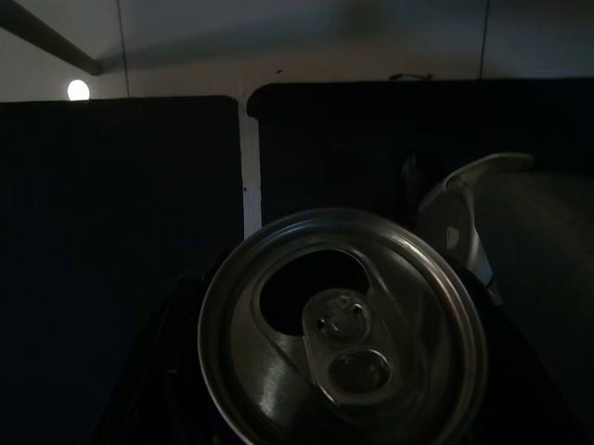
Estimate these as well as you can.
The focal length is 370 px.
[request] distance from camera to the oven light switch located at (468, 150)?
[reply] Not in view.
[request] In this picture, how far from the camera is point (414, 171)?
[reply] 59.3 centimetres.
